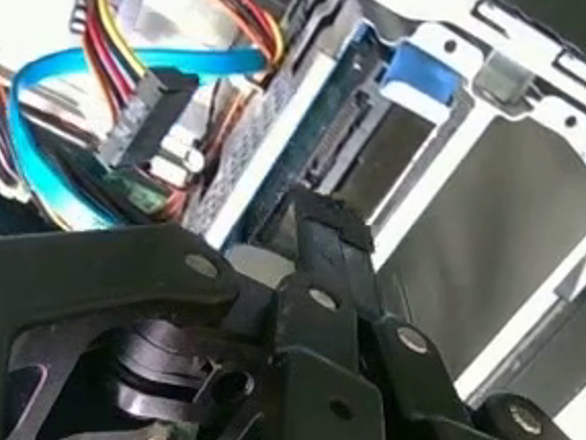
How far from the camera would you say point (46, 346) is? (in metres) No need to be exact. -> 0.09 m.
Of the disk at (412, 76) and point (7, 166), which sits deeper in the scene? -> Point (7, 166).
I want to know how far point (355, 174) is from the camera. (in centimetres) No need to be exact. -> 21 cm.
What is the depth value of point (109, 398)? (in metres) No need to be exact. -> 0.11 m.
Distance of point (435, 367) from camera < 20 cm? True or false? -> True.
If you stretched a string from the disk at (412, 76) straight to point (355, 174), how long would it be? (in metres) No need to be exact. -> 0.03 m.
